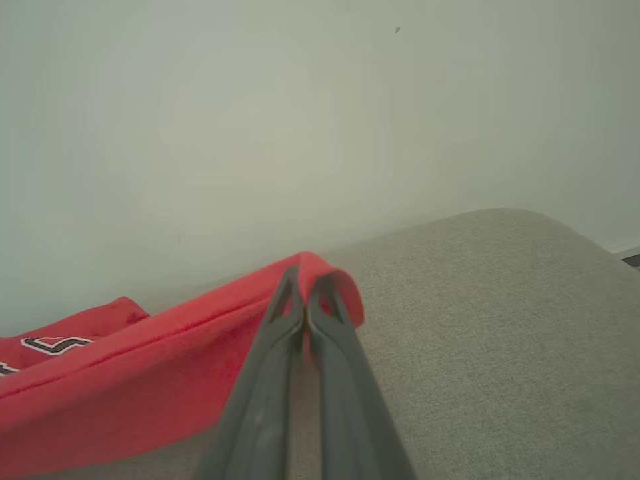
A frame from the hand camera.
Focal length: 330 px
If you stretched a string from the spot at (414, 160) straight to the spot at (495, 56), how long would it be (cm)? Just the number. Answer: 16.8
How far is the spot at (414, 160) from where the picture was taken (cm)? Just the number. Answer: 51.3
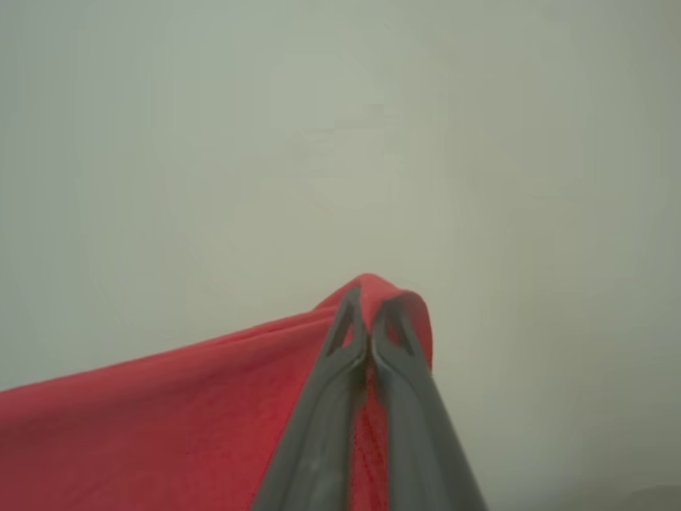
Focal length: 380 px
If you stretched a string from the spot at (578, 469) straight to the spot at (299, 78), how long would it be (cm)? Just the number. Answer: 65.8
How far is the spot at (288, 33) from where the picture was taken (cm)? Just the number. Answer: 47.8
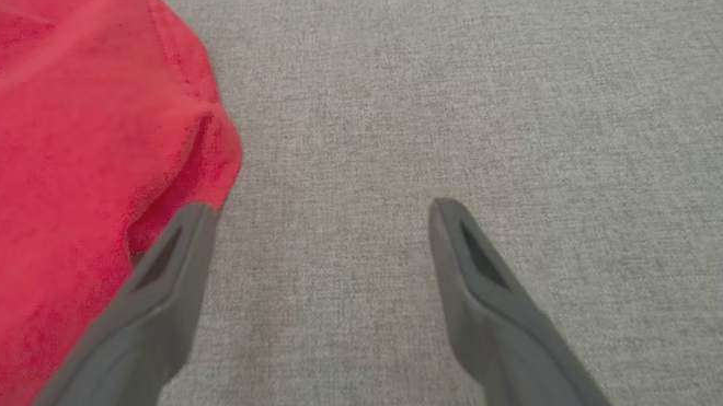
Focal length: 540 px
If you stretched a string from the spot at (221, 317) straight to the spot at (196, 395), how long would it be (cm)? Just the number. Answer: 2.3
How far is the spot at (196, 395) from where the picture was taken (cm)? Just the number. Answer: 14.5
